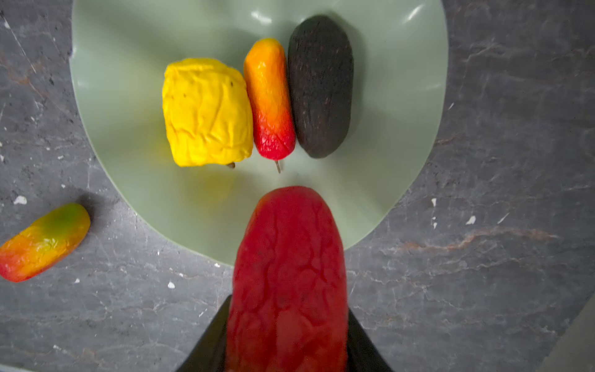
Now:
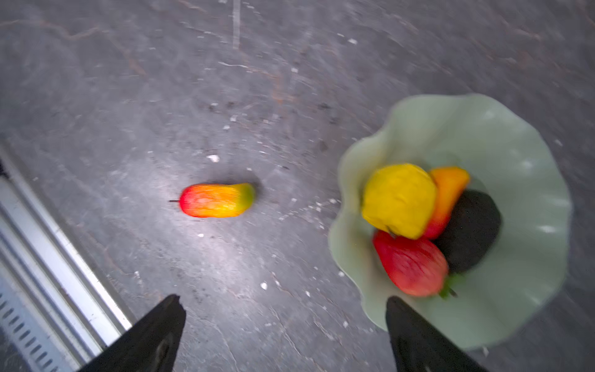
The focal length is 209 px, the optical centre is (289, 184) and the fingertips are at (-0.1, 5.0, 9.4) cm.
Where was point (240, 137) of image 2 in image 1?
[25, 157]
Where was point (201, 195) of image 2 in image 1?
[5, 256]
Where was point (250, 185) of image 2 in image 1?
[75, 203]
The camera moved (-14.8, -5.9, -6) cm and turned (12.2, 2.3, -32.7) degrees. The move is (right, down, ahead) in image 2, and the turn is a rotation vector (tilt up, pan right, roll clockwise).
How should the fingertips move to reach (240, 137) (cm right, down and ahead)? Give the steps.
Same point in image 1: (25, 157)
Lens distortion: small
Corrected for the turn = (25, 157) rotated by (-12.2, -2.3, 32.7) degrees = (68, 63)
Disparity in x = 68 - 240 = -172 px
Pixels from centre = 68 - 289 = -221 px
Depth = (focal length * move right - pixels from centre * move ahead) / disparity = (209 * (-14.8) - (-221) * (-6)) / (-172) = (-3093.2 - 1326) / (-172) = -4419.2 / (-172) = 25.7 cm
Right of the camera ≈ -6.0 cm
Down from the camera ≈ -5.4 cm
From the fingertips = (right, down, depth) - fingertips = (-6.0, -5.4, 25.7) - (-0.1, 5.0, 9.4) = (-5.9, -10.4, 16.3) cm
Is that point where the fingertips would close? no
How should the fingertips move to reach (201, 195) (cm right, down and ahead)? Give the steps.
Same point in image 1: (5, 256)
Lens distortion: small
Corrected for the turn = (5, 256) rotated by (-12.2, -2.3, 32.7) degrees = (-30, 125)
Disparity in x = -30 - 201 = -231 px
Pixels from centre = -30 - 289 = -319 px
Depth = (focal length * move right - pixels from centre * move ahead) / disparity = (209 * (-14.8) - (-319) * (-6)) / (-231) = (-3093.2 - 1914) / (-231) = -5007.2 / (-231) = 21.7 cm
Right of the camera ≈ -9.2 cm
Down from the camera ≈ 1.0 cm
From the fingertips = (right, down, depth) - fingertips = (-9.2, 1.0, 21.7) - (-0.1, 5.0, 9.4) = (-9.1, -4.0, 12.3) cm
Is that point where the fingertips would close? no
